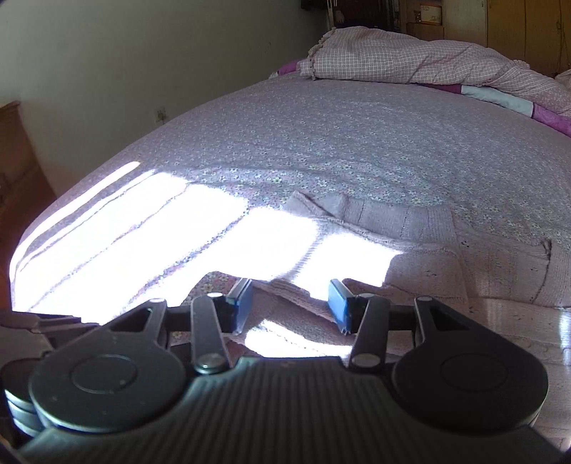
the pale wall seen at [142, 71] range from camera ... 138.3 cm
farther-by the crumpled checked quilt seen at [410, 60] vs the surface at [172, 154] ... 19.6 cm
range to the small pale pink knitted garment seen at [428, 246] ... 20.4 cm
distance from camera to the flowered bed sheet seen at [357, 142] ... 41.5 cm
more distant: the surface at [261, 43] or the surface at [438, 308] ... The surface at [261, 43]
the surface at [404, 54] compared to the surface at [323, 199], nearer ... The surface at [323, 199]
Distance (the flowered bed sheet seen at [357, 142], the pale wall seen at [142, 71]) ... 172.2 cm
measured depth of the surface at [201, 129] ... 55.7 cm
